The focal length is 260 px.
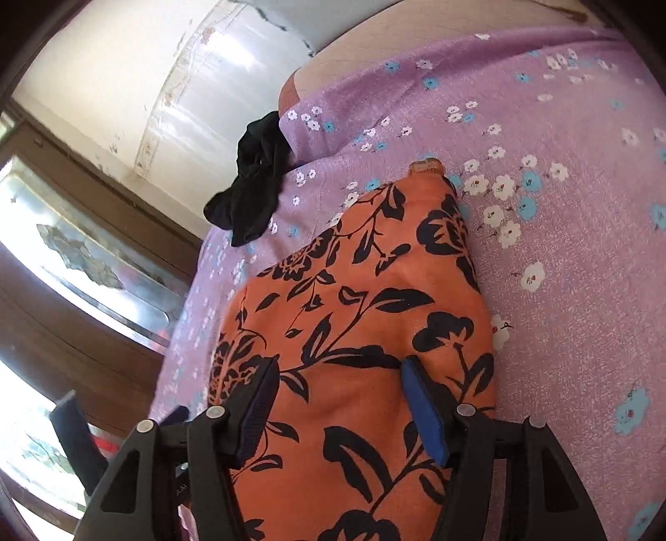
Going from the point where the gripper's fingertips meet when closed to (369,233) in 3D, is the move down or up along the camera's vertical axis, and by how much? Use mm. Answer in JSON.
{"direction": "up", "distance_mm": 79}

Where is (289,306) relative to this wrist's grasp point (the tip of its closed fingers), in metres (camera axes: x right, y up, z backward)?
(-0.038, 0.026, -0.068)

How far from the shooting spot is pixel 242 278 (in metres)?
0.430

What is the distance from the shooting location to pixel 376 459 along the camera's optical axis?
9.3cm

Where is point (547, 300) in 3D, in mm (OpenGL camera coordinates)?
(120, -4, -109)

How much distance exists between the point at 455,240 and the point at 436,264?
0.072 ft

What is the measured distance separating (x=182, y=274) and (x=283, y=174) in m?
0.847

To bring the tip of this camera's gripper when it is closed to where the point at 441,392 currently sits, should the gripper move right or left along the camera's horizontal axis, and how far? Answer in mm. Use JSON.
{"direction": "right", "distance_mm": 37}

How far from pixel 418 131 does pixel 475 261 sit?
242 mm

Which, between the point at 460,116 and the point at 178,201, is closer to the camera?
the point at 460,116

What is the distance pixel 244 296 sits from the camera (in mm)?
249

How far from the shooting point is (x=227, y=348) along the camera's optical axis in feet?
0.716

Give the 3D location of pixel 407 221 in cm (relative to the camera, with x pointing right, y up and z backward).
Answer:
(4.5, 4.6, -15.6)

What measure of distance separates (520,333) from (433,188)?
0.109m

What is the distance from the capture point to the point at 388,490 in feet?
0.268

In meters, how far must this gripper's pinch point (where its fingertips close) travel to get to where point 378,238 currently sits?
0.088

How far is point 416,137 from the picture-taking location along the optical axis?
285mm

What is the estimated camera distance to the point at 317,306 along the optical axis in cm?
17.4

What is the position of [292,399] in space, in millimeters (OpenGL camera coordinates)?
(-25, -59, -132)

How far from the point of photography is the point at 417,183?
164mm

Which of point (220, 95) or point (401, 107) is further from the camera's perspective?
point (220, 95)

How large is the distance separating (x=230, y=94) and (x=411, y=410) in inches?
85.07

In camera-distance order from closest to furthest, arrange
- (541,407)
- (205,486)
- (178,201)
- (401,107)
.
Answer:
(205,486) → (541,407) → (401,107) → (178,201)

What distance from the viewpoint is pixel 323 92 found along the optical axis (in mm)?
357

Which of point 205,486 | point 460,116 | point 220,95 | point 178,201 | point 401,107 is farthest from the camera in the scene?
point 220,95

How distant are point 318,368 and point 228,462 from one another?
0.254 feet

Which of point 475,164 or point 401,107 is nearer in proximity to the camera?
point 475,164
